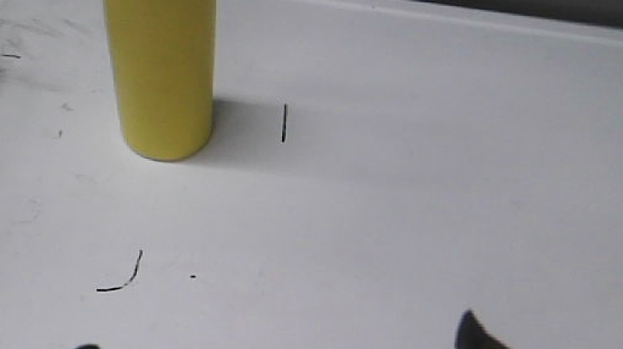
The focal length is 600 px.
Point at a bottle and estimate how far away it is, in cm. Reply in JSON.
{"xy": [160, 43], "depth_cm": 32.7}
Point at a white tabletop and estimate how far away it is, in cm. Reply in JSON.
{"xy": [120, 281], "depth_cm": 36.1}
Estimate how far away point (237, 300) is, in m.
0.362
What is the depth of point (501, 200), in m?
0.429
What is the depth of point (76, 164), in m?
0.404
